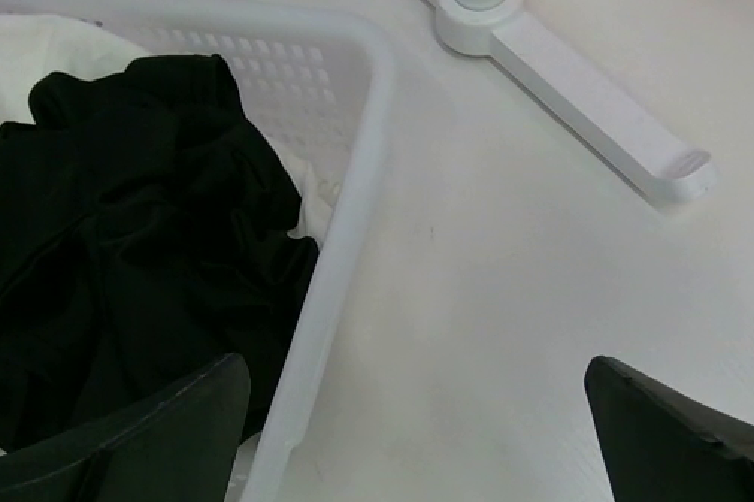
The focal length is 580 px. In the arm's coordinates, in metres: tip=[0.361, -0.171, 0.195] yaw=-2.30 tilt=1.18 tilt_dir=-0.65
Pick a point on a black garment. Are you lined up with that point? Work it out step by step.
Black garment: pixel (123, 254)
Going straight down, the gripper lands at: (481, 432)
Gap right in the picture: about -0.133 m
Gap up in the picture: about 0.058 m
Picture right, in the arm's axes = (cos(yaw), sin(yaw)) = (cos(-2.30), sin(-2.30)) = (-0.666, -0.746)
Picture up, in the arm's axes = (-sin(yaw), cos(yaw)) = (0.746, -0.666)
Move = gap right * picture right + gap up * picture up = -0.133 * (-0.666, -0.746) + 0.058 * (0.746, -0.666) = (0.132, 0.061) m
Target = tip + move = (0.361, -0.171) + (0.132, 0.061) = (0.493, -0.110) m
Length of the move = sqrt(0.132^2 + 0.061^2) = 0.145 m
Lined up (within 0.02 m)? 0.145 >= 0.02, so no
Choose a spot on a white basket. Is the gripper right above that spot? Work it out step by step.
White basket: pixel (312, 69)
Going straight down, the gripper lands at: (481, 432)
Gap right in the picture: about -0.080 m
Gap up in the picture: about 0.182 m
Picture right, in the arm's axes = (cos(yaw), sin(yaw)) = (cos(-2.30), sin(-2.30)) = (-0.666, -0.746)
Picture up, in the arm's axes = (-sin(yaw), cos(yaw)) = (0.746, -0.666)
Move = gap right * picture right + gap up * picture up = -0.080 * (-0.666, -0.746) + 0.182 * (0.746, -0.666) = (0.189, -0.062) m
Target = tip + move = (0.361, -0.171) + (0.189, -0.062) = (0.550, -0.233) m
Length of the move = sqrt(0.189^2 + (-0.062)^2) = 0.199 m
Lined up (within 0.02 m)? 0.199 >= 0.02, so no
